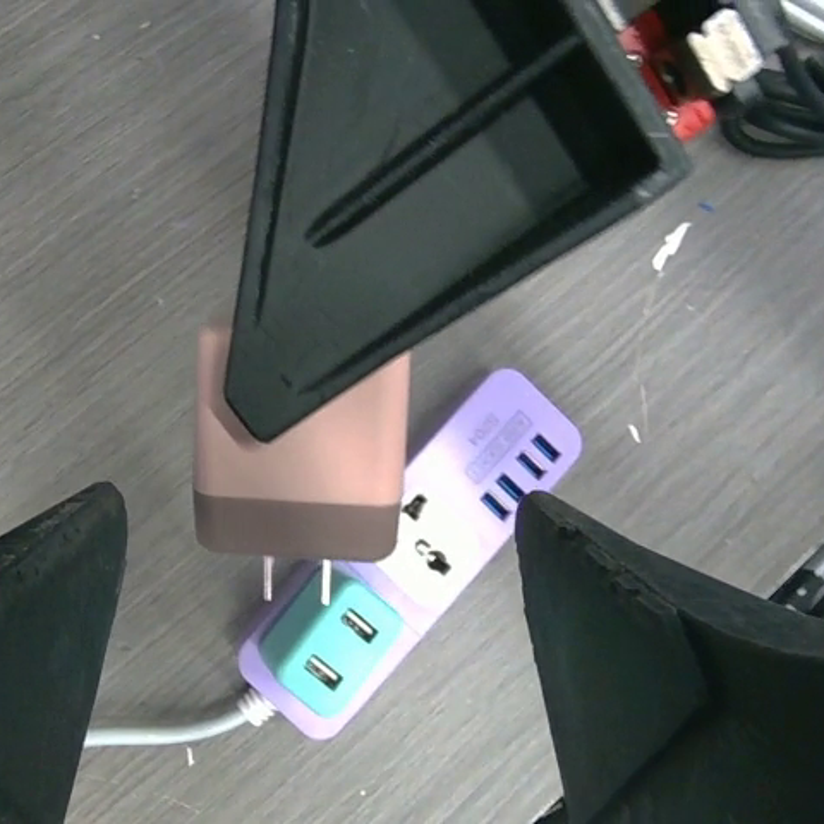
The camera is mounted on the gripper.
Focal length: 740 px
**Question:** If the gripper ignored the item closer to the image's top edge, which of the purple socket strip or the teal plug would it pick?
**Answer:** the teal plug

**Question:** From the camera's view, which side of the teal plug should you push, left or right, to slide it away from the purple socket strip?
**Answer:** right

**Question:** Does nudging the teal plug on its right side, as the camera sees it, move it closer or farther, relative to the purple socket strip?
**Answer:** farther

**Question:** Suppose the photo is turned upside down. Does the teal plug end up nearer the bottom than the purple socket strip?
**Answer:** no

